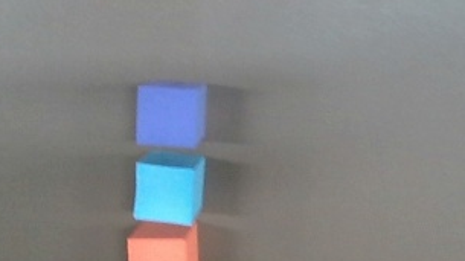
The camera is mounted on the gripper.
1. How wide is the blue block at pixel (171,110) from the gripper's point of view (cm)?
~6.8 cm
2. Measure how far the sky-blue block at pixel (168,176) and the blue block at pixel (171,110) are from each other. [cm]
~6.9 cm
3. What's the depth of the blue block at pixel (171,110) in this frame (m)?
~0.600 m
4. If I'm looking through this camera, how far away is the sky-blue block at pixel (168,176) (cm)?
~61.0 cm
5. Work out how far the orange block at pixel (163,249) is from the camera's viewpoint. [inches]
~24.3 in
